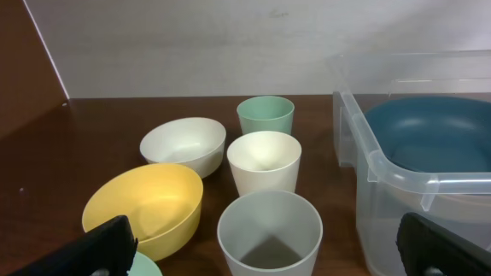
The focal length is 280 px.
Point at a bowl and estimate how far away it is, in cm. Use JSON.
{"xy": [153, 194], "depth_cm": 34.2}
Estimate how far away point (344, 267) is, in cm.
26.5
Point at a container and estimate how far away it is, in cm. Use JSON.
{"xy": [483, 204], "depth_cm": 17.9}
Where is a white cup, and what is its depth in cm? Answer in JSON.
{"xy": [263, 153], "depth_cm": 33.1}
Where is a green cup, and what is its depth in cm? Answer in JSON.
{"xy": [265, 112], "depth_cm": 41.1}
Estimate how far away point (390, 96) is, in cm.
41.3
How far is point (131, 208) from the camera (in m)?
0.327
